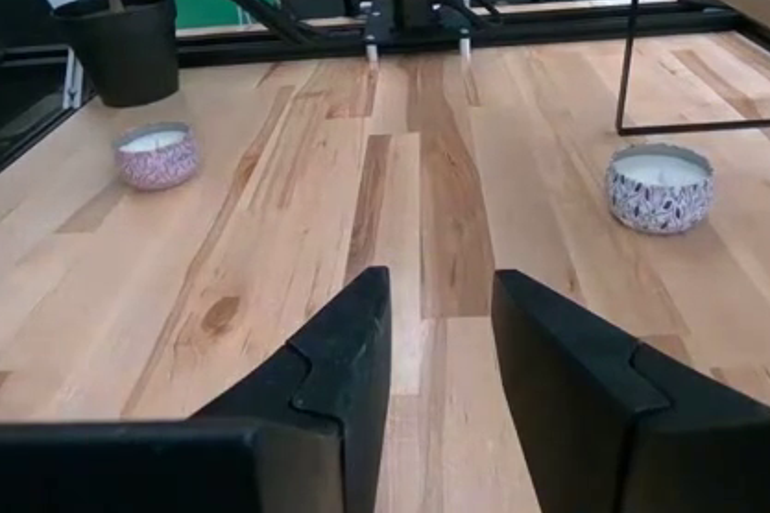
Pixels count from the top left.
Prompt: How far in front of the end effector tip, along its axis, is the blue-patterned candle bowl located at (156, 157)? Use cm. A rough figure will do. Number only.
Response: 33

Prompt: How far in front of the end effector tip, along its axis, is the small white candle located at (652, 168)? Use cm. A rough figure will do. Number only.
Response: 26

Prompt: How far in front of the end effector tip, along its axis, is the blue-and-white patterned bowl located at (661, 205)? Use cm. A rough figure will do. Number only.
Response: 23

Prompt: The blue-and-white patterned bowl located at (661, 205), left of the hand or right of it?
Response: right

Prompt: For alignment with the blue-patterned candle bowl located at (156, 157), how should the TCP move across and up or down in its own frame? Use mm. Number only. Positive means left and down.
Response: +191, +80

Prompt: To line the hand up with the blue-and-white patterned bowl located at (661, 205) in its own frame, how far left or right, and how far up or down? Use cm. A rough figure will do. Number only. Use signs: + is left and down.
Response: -14, +8

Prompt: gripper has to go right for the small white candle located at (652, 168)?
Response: Yes

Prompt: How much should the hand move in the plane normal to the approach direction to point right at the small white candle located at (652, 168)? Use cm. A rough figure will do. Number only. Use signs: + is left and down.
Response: -15, +6

